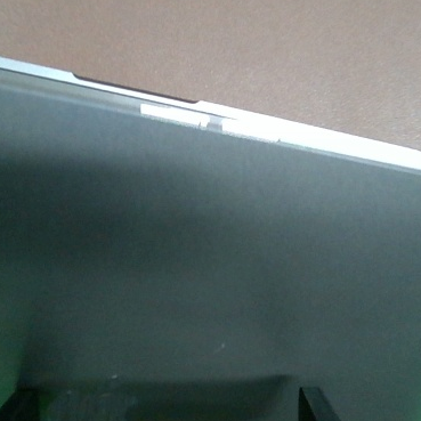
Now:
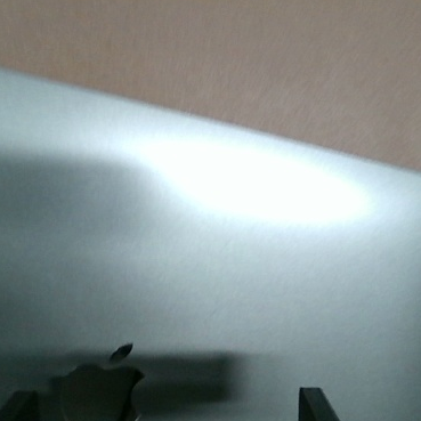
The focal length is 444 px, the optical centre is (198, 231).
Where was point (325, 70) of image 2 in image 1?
[285, 53]
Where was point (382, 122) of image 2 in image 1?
[338, 96]
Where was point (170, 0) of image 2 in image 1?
out of view
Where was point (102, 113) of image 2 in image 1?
[94, 94]
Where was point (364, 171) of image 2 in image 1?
[323, 138]
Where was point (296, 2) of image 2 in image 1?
out of view
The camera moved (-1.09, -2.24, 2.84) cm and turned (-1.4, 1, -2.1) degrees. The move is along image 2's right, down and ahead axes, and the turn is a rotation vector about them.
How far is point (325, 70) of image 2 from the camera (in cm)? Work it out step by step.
Same point in image 1: (285, 53)
Lens distortion: small
With the camera's turn undone = (285, 53) rotated by (1.4, -1, 2.1) degrees = (285, 44)
Parallax in x = 285 - 325 = -40 px
Pixels from centre = 285 - 198 = 87 px
Depth = (focal length * move right - pixels from centre * move ahead) / parallax = (444 * (-1.09) - 87 * 2.84) / (-40) = (-483.96 - 247.08) / (-40) = -731.04 / (-40) = 18.3 cm
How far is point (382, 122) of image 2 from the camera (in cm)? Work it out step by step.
Same point in image 1: (338, 96)
Lens distortion: small
With the camera's turn undone = (338, 96) rotated by (1.4, -1, 2.1) degrees = (336, 90)
Parallax in x = 336 - 382 = -46 px
Pixels from centre = 336 - 198 = 138 px
Depth = (focal length * move right - pixels from centre * move ahead) / parallax = (444 * (-1.09) - 138 * 2.84) / (-46) = (-483.96 - 391.92) / (-46) = -875.88 / (-46) = 19.0 cm
